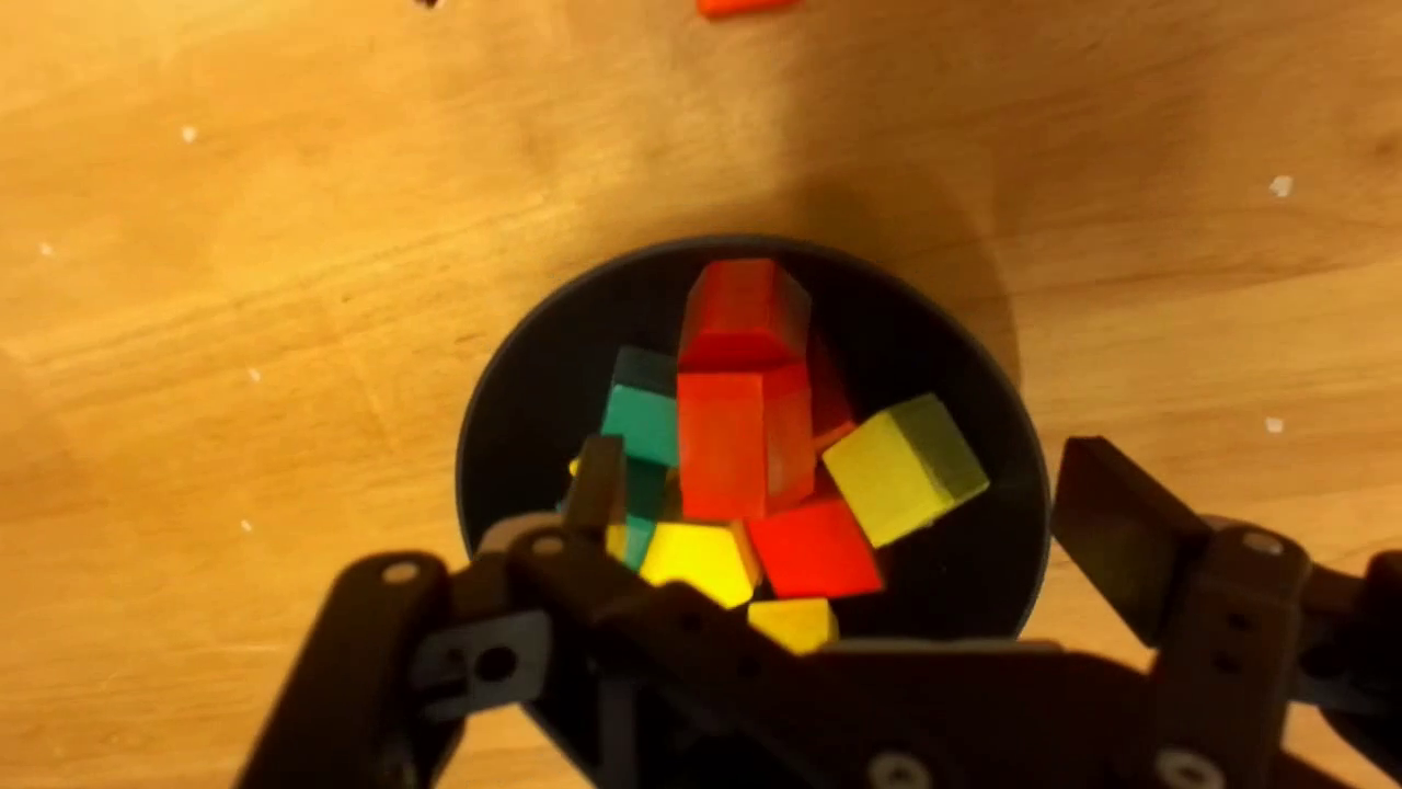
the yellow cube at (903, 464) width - 4.0 centimeters
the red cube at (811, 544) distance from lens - 26.0 centimeters
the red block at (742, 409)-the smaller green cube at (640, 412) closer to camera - the red block
